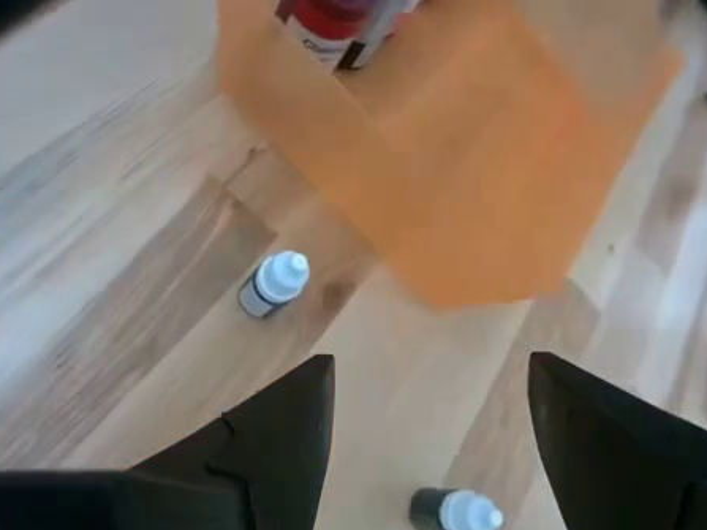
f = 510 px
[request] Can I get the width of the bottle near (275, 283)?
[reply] Roughly 18mm
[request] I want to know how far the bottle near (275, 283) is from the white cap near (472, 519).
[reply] Roughly 117mm
